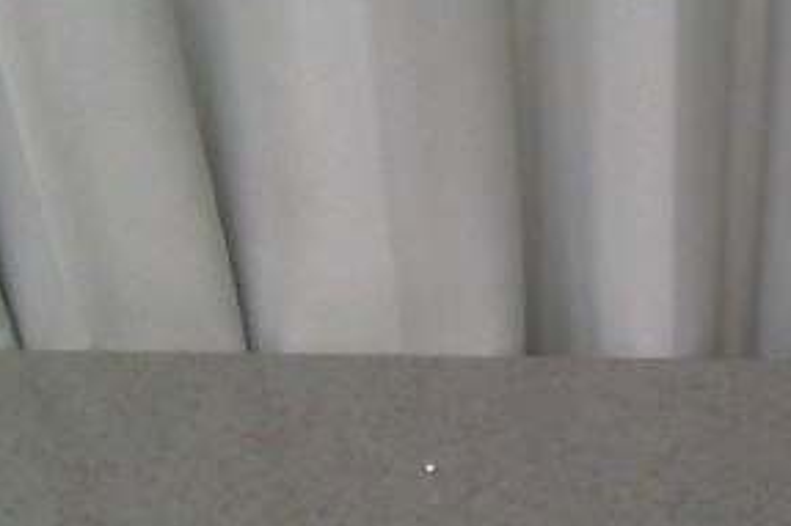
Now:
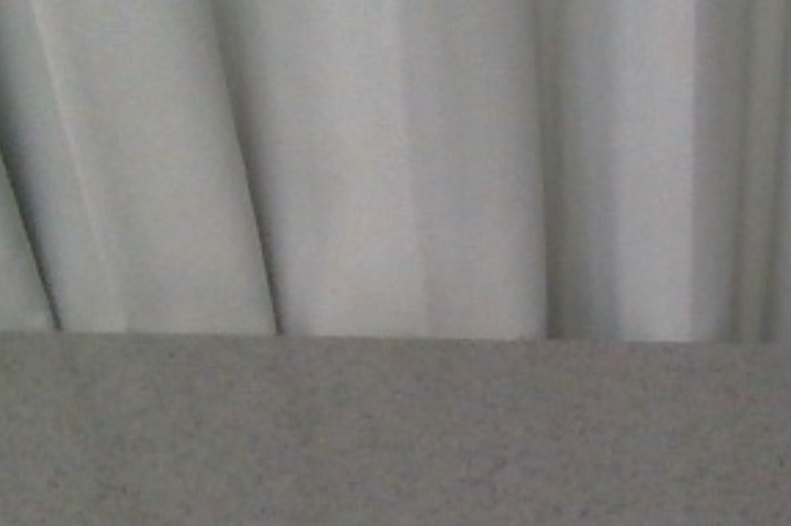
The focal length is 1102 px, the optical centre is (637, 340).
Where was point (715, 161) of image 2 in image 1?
[697, 172]
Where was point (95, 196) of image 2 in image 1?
[55, 211]
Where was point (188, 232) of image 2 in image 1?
[153, 247]
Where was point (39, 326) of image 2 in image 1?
[0, 344]
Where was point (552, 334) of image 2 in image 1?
[530, 350]
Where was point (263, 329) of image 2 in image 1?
[231, 346]
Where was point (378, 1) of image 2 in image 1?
[347, 9]
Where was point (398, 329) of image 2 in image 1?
[372, 344]
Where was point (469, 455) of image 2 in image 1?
[444, 479]
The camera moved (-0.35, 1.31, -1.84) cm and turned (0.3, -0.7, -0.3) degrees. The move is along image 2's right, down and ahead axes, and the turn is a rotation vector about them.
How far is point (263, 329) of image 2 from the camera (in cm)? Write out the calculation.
In image 1: (231, 346)
Lens distortion: small
Without the rotation = (231, 346) rotated by (-0.3, 0.7, 0.3) degrees = (246, 350)
Parallax in y = 350 - 329 = 21 px
Pixels from centre = 350 - 340 = 10 px
Depth = (focal length * move down - pixels from centre * move ahead) / parallax = (1102 * 1.31 - 10 * (-1.84)) / 21 = (1443.62 - (-18.4)) / 21 = 1462.02 / 21 = 69.6 cm
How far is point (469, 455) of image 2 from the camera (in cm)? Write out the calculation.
In image 1: (444, 479)
Lens distortion: small
Without the rotation = (444, 479) rotated by (-0.3, 0.7, 0.3) degrees = (457, 484)
Parallax in y = 484 - 455 = 29 px
Pixels from centre = 484 - 340 = 144 px
Depth = (focal length * move down - pixels from centre * move ahead) / parallax = (1102 * 1.31 - 144 * (-1.84)) / 29 = (1443.62 - (-264.96)) / 29 = 1708.58 / 29 = 58.9 cm
